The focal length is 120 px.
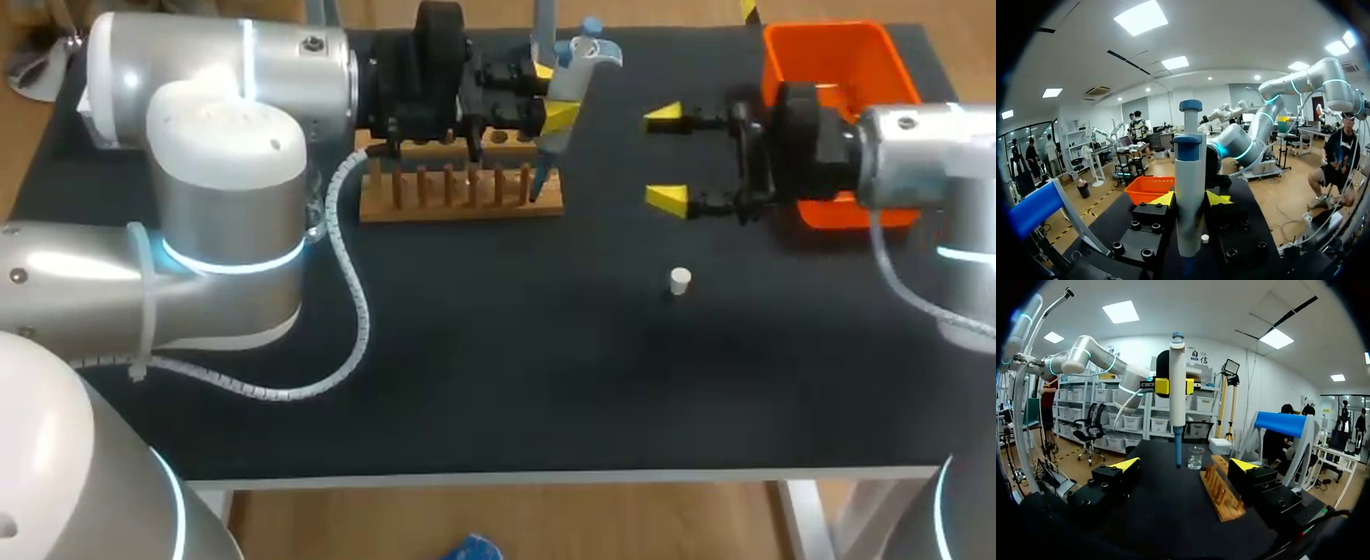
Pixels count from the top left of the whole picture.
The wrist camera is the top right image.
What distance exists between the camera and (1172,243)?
0.300 meters

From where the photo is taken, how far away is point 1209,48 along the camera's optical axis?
6.821 ft

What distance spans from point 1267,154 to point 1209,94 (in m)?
3.783

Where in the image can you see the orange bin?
[1149, 188]

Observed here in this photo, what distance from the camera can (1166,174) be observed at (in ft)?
8.702

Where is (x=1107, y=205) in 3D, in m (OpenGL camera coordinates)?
(-1.346, -0.989, -1.552)

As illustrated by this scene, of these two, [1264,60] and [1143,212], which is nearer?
[1143,212]

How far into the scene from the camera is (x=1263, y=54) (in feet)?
6.726

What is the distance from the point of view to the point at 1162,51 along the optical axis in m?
1.996

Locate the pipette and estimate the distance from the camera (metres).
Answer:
(1189, 193), 0.095 metres

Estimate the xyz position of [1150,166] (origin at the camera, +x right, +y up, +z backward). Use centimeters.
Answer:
(-103.7, -57.0, -328.4)

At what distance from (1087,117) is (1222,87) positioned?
5.807 m

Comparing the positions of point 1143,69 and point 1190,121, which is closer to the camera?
point 1190,121

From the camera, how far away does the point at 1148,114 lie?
554.4 cm

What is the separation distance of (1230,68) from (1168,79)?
1997mm

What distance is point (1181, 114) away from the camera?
523.7 centimetres

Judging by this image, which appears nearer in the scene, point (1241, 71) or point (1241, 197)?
point (1241, 197)

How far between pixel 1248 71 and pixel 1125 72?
145.86 inches

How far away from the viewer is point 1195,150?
91mm
